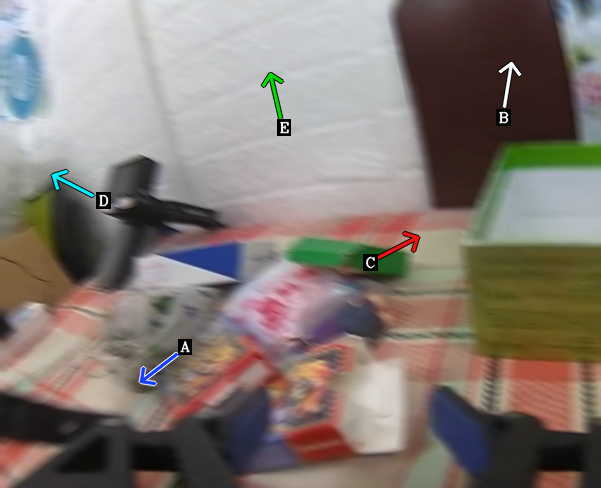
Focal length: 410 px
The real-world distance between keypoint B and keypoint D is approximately 0.896m.
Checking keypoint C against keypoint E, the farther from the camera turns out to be keypoint E.
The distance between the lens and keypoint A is 0.258m.
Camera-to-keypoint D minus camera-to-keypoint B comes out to 0.476m.
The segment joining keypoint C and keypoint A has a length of 0.267m.
